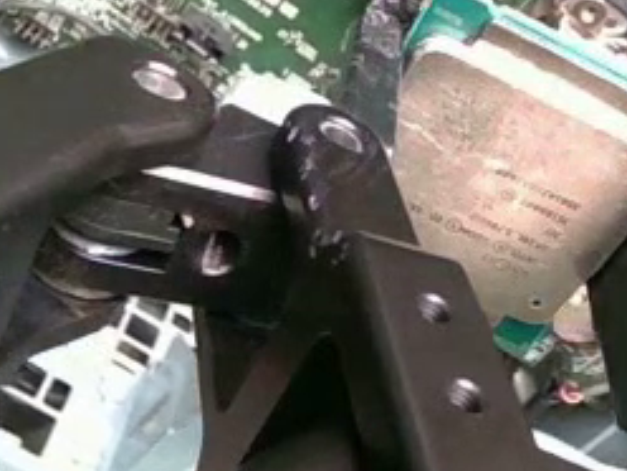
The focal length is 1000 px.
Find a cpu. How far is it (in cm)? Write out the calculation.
Pixel: (534, 160)
Edge pixels: (408, 42), (623, 238)
Size in the image = √((623 − 408)² + (238 − 42)²) = 291 px
True size ≈ 4.4 cm
Depth = focal length × true size ÷ size in the image = 1000 × 4.4 ÷ 291 = 15.1 cm
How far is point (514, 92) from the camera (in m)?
0.143
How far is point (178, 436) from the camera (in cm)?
25.2
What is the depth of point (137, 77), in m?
0.103
